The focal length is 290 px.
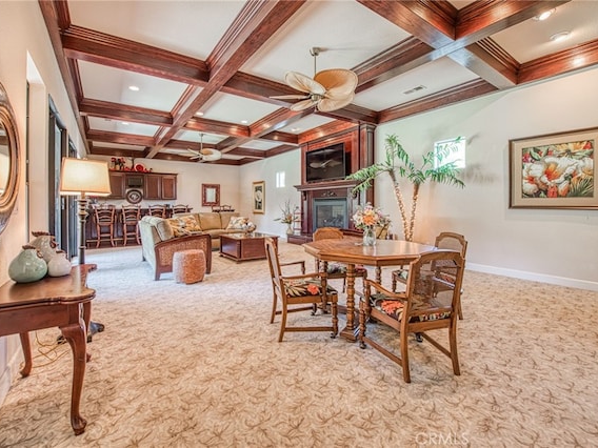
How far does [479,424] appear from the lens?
64.8 inches

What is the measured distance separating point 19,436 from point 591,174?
246 inches

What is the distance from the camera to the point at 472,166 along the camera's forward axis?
5297 mm

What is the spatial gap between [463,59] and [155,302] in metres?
4.92

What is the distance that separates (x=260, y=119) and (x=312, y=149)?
190cm

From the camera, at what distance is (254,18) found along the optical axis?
289cm

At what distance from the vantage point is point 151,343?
97.9 inches

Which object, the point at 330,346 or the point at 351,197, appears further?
the point at 351,197

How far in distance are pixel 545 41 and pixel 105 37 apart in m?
5.47

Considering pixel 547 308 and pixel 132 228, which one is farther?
pixel 132 228

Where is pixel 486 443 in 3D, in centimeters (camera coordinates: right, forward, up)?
(94, 152, -110)

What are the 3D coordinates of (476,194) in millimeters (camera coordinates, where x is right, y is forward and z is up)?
(3083, 5276, 526)

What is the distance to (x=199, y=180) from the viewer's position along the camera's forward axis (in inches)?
441

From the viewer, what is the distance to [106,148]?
9.42m

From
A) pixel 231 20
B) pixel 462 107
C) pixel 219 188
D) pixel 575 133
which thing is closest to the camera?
pixel 231 20

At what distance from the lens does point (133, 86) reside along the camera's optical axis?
4898mm

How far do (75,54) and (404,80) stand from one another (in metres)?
4.62

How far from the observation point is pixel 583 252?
4248 millimetres

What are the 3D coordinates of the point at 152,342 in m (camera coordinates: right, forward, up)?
(-1.28, 2.51, -1.03)

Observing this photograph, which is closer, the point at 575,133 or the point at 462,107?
the point at 575,133

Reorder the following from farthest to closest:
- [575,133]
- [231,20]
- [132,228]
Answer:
[132,228]
[575,133]
[231,20]

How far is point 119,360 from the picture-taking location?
7.27 feet

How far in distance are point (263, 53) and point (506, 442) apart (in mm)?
4417
